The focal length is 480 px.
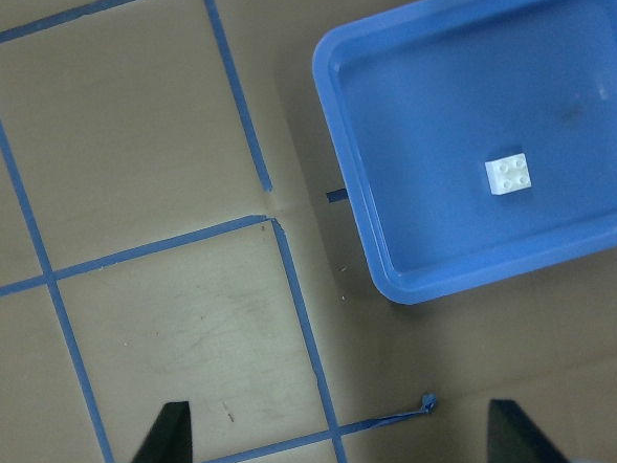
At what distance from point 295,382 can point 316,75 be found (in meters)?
0.312

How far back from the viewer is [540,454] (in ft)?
0.377

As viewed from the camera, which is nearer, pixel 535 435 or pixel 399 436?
pixel 535 435

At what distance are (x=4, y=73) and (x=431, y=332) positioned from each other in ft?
1.667

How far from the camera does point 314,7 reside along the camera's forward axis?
47.7 centimetres

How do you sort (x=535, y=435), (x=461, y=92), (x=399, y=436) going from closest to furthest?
(x=535, y=435) → (x=461, y=92) → (x=399, y=436)

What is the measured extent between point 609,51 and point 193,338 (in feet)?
1.670

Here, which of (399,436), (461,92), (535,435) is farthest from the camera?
(399,436)

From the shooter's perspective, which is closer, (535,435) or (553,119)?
(535,435)

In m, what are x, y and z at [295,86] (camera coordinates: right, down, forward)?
(-0.013, -0.145, 0.484)

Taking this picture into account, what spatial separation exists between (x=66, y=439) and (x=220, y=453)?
0.546ft

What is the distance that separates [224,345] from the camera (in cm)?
50.9

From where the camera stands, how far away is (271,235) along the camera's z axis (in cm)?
49.8

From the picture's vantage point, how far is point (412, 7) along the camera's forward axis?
0.452m

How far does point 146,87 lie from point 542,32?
395mm

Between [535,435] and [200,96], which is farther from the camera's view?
[200,96]

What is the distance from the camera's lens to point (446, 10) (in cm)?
45.8

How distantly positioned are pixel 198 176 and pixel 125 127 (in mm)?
88

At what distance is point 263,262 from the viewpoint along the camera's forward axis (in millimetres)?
500

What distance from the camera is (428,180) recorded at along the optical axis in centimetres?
49.0

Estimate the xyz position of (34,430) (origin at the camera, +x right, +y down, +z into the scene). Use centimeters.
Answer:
(-29.5, 21.3, 51.8)

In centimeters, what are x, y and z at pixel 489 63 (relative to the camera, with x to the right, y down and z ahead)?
(17.9, -16.6, 47.8)

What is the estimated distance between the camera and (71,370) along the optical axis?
20.16 inches
